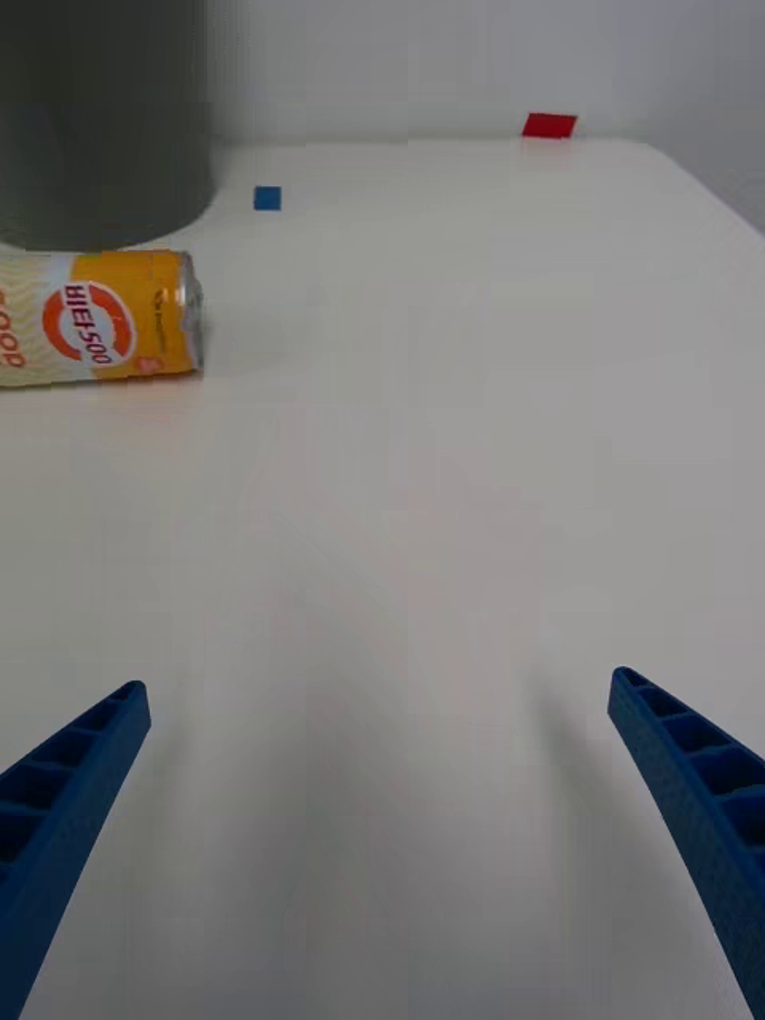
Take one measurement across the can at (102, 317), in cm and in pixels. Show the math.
True size ≈ 5.4 cm
Endpoints: (102, 252), (102, 381)
Apparent size = 381 - 252 = 129 px
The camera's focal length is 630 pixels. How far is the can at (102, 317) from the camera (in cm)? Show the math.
Depth = focal length × true size / apparent size = 630 × 5.4 / 129 = 26.4 cm
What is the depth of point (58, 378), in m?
0.277
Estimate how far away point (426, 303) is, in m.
0.347
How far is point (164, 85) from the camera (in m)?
0.333
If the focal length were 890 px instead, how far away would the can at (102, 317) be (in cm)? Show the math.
Depth = focal length × true size / apparent size = 890 × 5.4 / 129 = 37.3 cm
